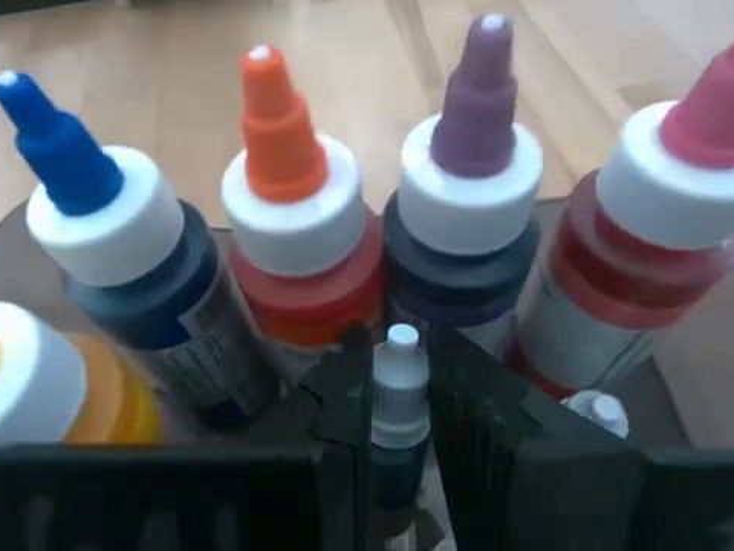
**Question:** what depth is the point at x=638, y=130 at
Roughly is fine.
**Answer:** 0.10 m

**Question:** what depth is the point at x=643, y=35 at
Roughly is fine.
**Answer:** 0.30 m

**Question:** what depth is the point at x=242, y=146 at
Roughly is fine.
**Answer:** 0.25 m

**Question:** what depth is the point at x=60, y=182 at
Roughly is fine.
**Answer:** 0.09 m

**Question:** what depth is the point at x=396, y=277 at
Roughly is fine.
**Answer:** 0.11 m

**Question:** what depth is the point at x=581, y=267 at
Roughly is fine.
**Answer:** 0.11 m

